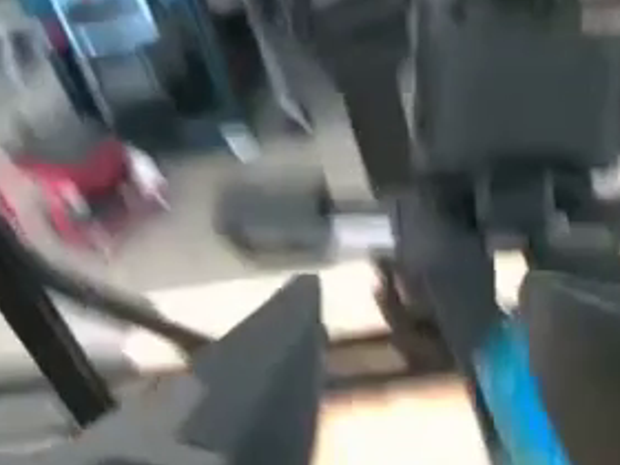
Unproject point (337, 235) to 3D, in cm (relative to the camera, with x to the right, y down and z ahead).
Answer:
(0.9, 0.1, 22.6)

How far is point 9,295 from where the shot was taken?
26.67 inches

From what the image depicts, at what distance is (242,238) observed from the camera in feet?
0.714

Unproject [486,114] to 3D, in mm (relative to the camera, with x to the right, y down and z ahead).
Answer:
(46, -31, 181)

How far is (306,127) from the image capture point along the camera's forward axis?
8.843ft

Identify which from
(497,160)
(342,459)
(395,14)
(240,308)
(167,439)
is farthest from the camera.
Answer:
(240,308)

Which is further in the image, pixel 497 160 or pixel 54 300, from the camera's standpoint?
pixel 54 300

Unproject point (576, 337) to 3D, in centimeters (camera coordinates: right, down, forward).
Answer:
(3.2, 1.3, 8.6)

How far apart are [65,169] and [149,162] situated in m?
0.341

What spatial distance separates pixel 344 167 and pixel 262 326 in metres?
2.357

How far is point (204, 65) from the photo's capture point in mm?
2745

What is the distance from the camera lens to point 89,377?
2.511 feet

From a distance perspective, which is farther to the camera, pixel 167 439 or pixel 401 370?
pixel 401 370

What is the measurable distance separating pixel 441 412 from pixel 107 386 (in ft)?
1.179

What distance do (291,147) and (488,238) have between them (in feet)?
7.976

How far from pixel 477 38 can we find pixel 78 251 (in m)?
2.433

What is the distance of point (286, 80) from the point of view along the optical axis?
8.666 feet

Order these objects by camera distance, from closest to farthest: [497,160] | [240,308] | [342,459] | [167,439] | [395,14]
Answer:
[167,439] → [497,160] → [395,14] → [342,459] → [240,308]

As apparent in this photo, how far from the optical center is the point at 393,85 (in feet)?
1.708

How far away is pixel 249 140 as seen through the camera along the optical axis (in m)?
2.701

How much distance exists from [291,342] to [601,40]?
4.82 inches

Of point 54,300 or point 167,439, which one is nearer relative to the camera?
point 167,439

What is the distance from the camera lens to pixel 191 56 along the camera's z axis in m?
2.743
